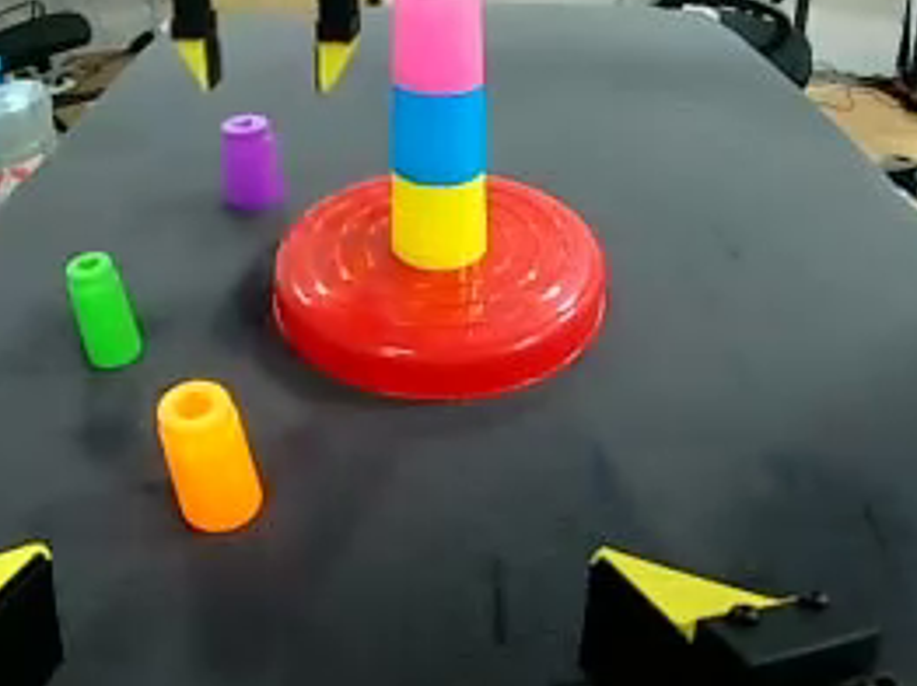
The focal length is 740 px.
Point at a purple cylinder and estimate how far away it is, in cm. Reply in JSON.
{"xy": [250, 141], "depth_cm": 47.5}
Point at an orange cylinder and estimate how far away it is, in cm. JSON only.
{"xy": [197, 418], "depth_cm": 26.7}
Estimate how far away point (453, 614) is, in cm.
23.6
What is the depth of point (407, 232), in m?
0.36
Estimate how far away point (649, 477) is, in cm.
27.5
